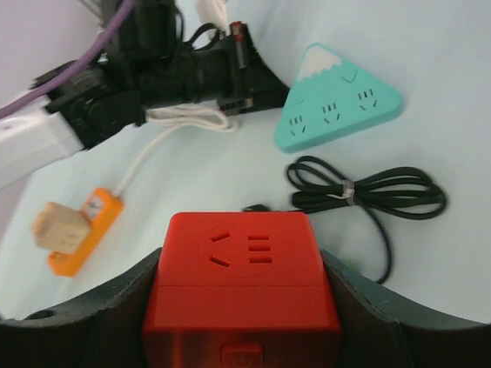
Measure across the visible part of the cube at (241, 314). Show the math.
Actual size ≈ 5.7 cm
Endpoints: (146, 314), (337, 314)
Size in the image = 337 - 146 = 191 px
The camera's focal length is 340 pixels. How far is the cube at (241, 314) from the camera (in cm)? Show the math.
Depth = focal length * actual size / size in the image = 340 * 5.7 / 191 = 10.1 cm
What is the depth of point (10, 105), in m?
0.310
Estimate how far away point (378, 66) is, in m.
0.414
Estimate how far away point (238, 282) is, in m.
0.111
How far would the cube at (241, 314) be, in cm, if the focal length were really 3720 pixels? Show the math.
Depth = focal length * actual size / size in the image = 3720 * 5.7 / 191 = 111.0 cm
